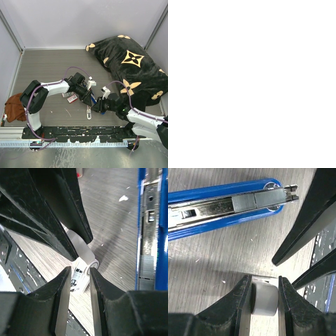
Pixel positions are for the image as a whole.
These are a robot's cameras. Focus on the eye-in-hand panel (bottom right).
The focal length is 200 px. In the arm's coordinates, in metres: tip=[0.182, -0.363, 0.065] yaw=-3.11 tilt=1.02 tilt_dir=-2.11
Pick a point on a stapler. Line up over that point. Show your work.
Stapler: pixel (193, 215)
Spot straight below the gripper: (263, 279)
Gap right in the image ~ -0.044 m
Gap up in the image ~ 0.044 m
Image right, in the arm's axes = (cos(yaw), sin(yaw)) = (cos(-3.11), sin(-3.11)) = (-1.000, -0.032)
Image up, in the arm's axes = (-sin(yaw), cos(yaw)) = (0.032, -1.000)
Move = gap right * image right + gap up * image up = -0.044 * (-1.000, -0.032) + 0.044 * (0.032, -1.000) = (0.045, -0.043) m
Target = tip + move = (0.182, -0.363) + (0.045, -0.043) = (0.227, -0.406) m
Length of the move = sqrt(0.045**2 + (-0.043)**2) = 0.062 m
Lined up before moving (within 0.02 m)? 0.062 >= 0.02, so no
